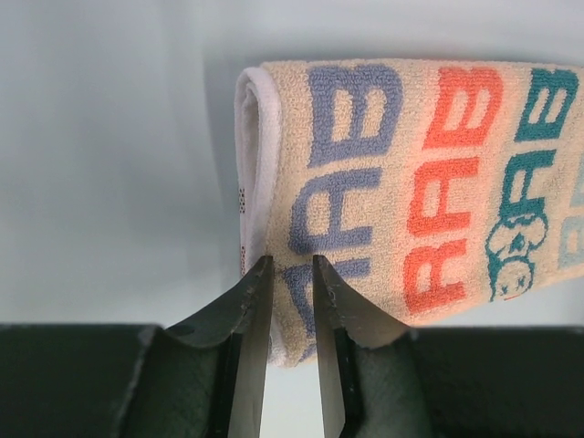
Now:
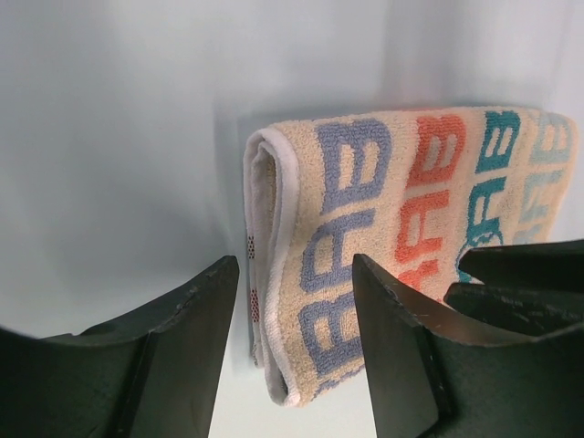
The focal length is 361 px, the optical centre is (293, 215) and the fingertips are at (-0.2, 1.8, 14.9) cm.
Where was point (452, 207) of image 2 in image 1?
[482, 178]
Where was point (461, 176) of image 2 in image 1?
[495, 143]
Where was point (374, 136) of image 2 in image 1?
[380, 83]
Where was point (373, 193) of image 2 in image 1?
[378, 150]
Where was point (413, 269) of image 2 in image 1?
[433, 246]
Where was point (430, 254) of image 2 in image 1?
[453, 229]
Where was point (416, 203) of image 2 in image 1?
[436, 169]
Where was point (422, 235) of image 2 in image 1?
[445, 207]
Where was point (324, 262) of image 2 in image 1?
[319, 222]
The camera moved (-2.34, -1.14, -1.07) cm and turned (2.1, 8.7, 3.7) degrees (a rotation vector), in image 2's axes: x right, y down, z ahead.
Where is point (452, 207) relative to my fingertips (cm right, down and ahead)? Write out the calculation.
Same point in image 1: (482, 178)
Lens distortion: small
Without the rotation = (482, 178) rotated by (-2.1, -8.7, -3.7) degrees = (414, 184)
Shift in x = 414 − 452 = -38 px
Pixels from centre = 414 − 293 = 121 px
Depth = (focal length × move right − pixels from centre × move ahead) / shift = (361 × (-2.34) − 121 × (-1.07)) / (-38) = (-844.74 − (-129.47)) / (-38) = -715.27 / (-38) = 18.8 cm
Right of the camera = (x − centre x) × depth / focal length = (452 − 293) × 18.8 / 361 = 8.3 cm
Down from the camera = (y − centre y) × depth / focal length = (207 − 215) × 18.8 / 361 = -0.4 cm
From the fingertips = (right, down, depth) − fingertips = (8.3, -0.4, 18.8) − (-0.2, 1.8, 14.9) = (8.5, -2.2, 3.9) cm
Between the fingers? no
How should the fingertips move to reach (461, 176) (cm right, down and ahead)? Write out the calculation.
Same point in image 1: (495, 143)
Lens distortion: small
Without the rotation = (495, 143) rotated by (-2.1, -8.7, -3.7) degrees = (423, 151)
Shift in x = 423 − 461 = -38 px
Pixels from centre = 423 − 293 = 130 px
Depth = (focal length × move right − pixels from centre × move ahead) / shift = (361 × (-2.34) − 130 × (-1.07)) / (-38) = (-844.74 − (-139.1)) / (-38) = -705.64 / (-38) = 18.6 cm
Right of the camera = (x − centre x) × depth / focal length = (461 − 293) × 18.6 / 361 = 8.7 cm
Down from the camera = (y − centre y) × depth / focal length = (176 − 215) × 18.6 / 361 = -2.0 cm
From the fingertips = (right, down, depth) − fingertips = (8.7, -2.0, 18.6) − (-0.2, 1.8, 14.9) = (8.9, -3.8, 3.7) cm
Between the fingers? no
